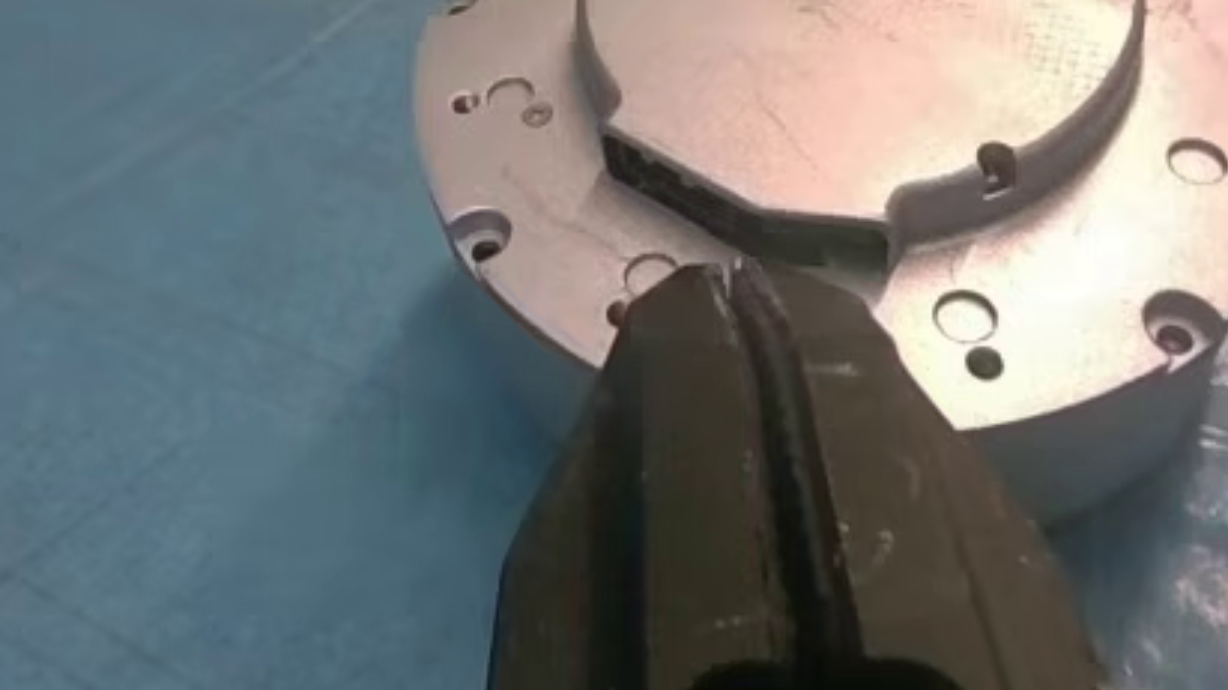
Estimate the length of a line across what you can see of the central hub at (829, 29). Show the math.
Actual size ≈ 5.5 cm
Edge pixels: (578, 29), (1139, 29)
Size in pixels = 1139 − 578 = 561 px
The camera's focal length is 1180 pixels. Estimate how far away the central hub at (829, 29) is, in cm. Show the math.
Depth = focal length × actual size ÷ size in pixels = 1180 × 5.5 ÷ 561 = 11.6 cm
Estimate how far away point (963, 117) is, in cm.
10.9
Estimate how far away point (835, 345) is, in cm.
8.5
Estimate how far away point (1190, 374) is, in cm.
10.2
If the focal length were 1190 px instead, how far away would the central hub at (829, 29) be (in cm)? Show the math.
Depth = focal length × actual size ÷ size in pixels = 1190 × 5.5 ÷ 561 = 11.7 cm
